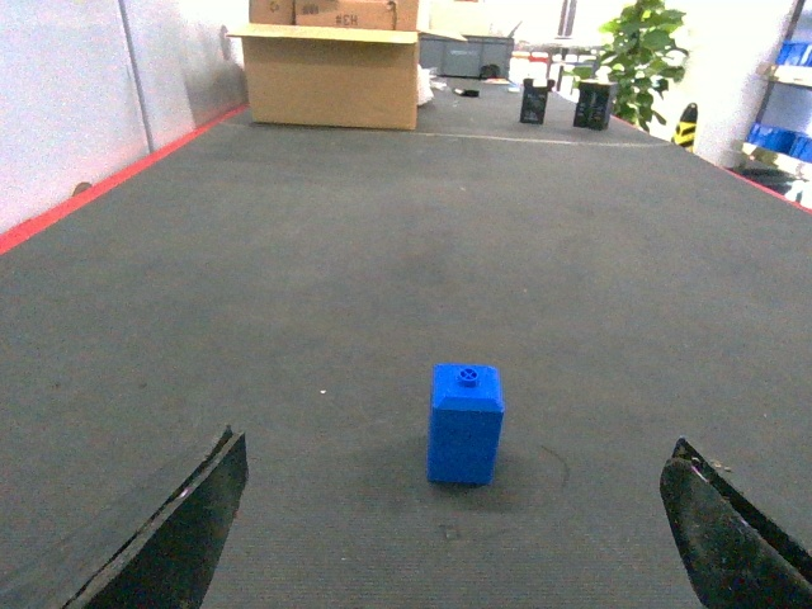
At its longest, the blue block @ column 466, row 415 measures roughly 3.3in.
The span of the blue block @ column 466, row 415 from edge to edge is 1.8in.
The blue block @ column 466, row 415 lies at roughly 12.5in from the camera.
